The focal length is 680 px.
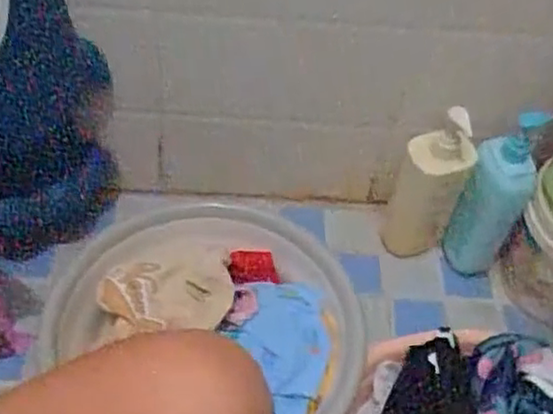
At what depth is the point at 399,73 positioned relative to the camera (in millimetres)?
850

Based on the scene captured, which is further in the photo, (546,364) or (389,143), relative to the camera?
(389,143)

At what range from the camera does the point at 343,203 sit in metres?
1.05

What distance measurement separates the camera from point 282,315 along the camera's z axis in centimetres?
81.4

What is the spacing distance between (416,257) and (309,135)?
0.809ft

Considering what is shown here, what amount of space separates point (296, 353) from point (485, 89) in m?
0.39

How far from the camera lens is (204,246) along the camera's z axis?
2.839ft

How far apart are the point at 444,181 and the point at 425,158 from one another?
81 millimetres

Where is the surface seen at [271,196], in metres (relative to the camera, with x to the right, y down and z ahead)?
(-0.008, -0.016, 1.076)

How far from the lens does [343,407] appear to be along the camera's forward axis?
77.8cm

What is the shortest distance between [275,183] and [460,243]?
28.8 cm

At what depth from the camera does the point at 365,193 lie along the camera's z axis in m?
1.03

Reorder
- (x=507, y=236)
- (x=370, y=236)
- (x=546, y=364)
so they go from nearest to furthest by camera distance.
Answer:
1. (x=546, y=364)
2. (x=507, y=236)
3. (x=370, y=236)

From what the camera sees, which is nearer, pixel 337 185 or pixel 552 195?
pixel 552 195

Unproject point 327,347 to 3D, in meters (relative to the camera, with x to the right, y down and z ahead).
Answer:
(0.060, 0.166, 0.797)

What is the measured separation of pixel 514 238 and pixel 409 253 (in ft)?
0.52

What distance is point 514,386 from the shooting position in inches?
26.95

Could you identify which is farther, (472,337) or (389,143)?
(389,143)

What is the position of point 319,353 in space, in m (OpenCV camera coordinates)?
(0.050, 0.171, 0.794)

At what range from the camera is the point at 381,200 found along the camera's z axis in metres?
1.03

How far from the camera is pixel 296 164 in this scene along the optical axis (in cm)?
102.1

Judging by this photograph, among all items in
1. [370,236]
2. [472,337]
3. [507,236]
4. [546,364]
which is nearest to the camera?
[546,364]

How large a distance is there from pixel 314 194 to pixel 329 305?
27.7 centimetres
